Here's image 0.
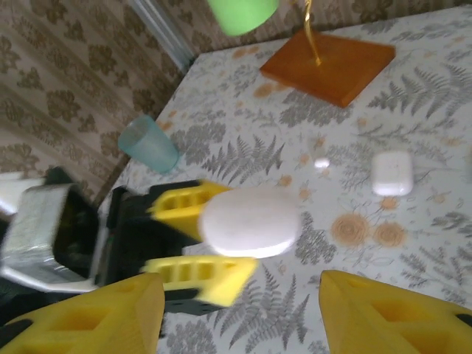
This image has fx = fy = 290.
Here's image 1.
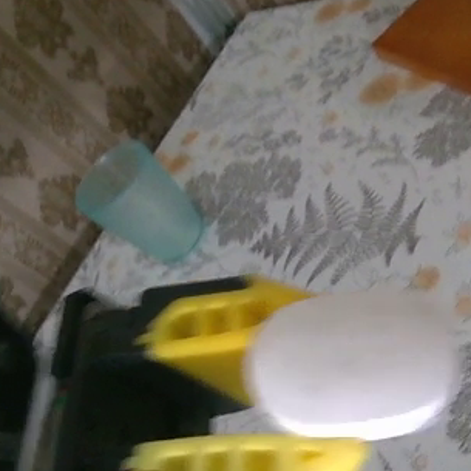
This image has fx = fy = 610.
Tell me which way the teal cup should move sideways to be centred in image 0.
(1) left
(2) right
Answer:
2
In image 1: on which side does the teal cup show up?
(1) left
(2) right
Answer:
1
